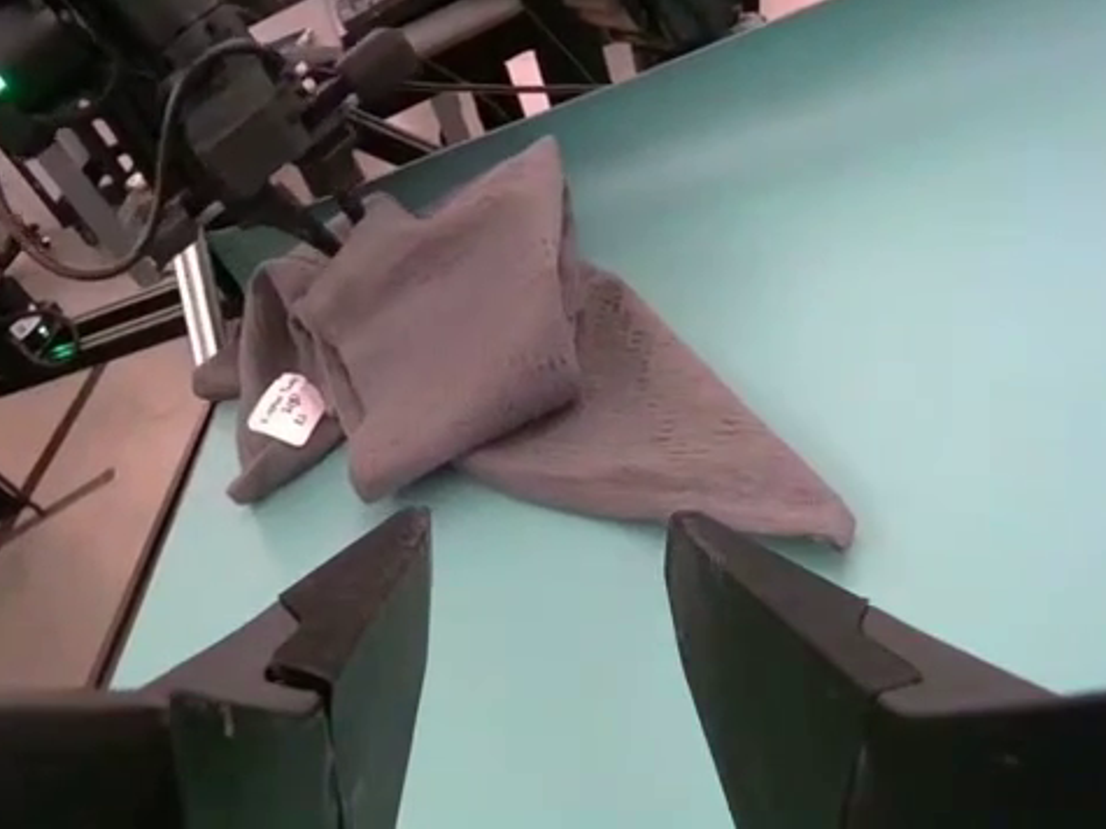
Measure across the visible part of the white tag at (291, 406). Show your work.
Actual size ≈ 4.8 cm
Edges: (272, 437), (308, 382)
Apparent size = sqrt((308 - 272)^2 + (437 - 382)^2) = 66 px
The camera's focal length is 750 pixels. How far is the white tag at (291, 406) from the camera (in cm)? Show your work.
Depth = focal length * actual size / apparent size = 750 * 4.8 / 66 = 54.5 cm
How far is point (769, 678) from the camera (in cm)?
7.5
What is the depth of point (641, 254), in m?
0.528
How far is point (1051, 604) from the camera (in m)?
0.262
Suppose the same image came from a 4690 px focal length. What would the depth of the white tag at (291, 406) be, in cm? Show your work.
Depth = focal length * actual size / apparent size = 4690 * 4.8 / 66 = 341.1 cm
